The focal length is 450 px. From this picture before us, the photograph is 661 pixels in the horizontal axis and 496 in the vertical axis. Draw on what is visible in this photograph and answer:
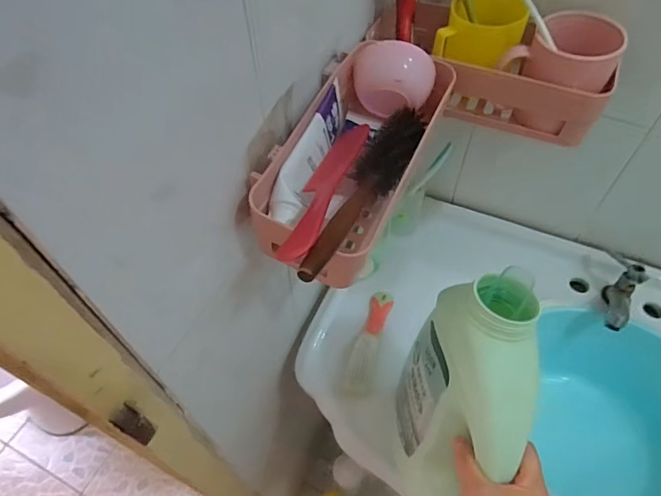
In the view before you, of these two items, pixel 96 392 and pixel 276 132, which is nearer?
pixel 96 392

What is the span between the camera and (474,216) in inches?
29.69

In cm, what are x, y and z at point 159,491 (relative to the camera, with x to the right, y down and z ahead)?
(-48.0, 68.3, 127.8)

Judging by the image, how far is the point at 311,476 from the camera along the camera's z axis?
4.132ft

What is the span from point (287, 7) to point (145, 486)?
4.447 ft

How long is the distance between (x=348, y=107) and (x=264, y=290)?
0.23 metres

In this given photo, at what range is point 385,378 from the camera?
608 mm

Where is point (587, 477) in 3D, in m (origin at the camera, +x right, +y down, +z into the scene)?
(0.369, 0.329, 0.653)

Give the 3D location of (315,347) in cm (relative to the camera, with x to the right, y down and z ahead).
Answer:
(-2.1, 14.1, 64.6)

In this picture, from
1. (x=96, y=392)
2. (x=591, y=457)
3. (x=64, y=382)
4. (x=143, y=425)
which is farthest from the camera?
(x=591, y=457)

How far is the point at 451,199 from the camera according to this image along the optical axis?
2.549 feet

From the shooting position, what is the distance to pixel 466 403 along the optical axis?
1.235 feet

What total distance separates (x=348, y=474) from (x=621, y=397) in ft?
2.16

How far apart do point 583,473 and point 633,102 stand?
0.51m

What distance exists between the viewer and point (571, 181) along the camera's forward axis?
2.163ft

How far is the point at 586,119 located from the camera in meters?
0.46

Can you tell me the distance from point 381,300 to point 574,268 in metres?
0.31

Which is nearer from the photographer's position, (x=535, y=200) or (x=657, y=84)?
(x=657, y=84)

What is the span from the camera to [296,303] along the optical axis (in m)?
0.64

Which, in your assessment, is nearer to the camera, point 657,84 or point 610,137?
point 657,84

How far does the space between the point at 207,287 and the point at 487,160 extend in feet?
1.62

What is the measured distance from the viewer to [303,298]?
665mm

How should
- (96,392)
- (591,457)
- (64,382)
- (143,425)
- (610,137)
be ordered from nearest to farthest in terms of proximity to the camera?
(64,382), (96,392), (143,425), (610,137), (591,457)
